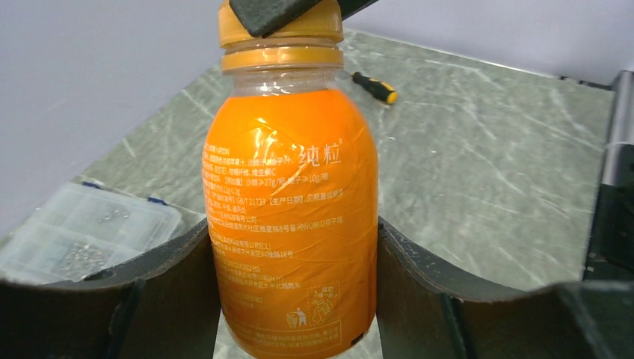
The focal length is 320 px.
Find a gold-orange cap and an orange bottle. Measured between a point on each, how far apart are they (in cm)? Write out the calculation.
Gold-orange cap: at (318, 24), depth ~ 9.5 cm
Orange bottle: at (291, 182), depth ~ 9.2 cm
Offset in the image plane ~ 4.7 cm
Depth offset = 9.5 - 9.2 = 0.3 cm
Total distance = sqrt(offset in the image plane**2 + depth offset**2) = sqrt(4.7**2 + 0.3**2) = 4.7 cm
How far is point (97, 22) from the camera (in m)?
0.485
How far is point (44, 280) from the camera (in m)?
0.404
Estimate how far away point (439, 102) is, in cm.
55.7
